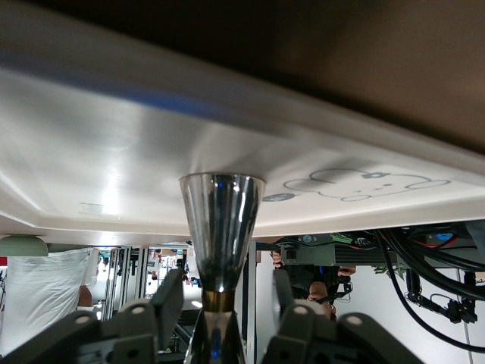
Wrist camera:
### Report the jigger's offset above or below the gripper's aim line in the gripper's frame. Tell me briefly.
Around 0.059m up, I think.

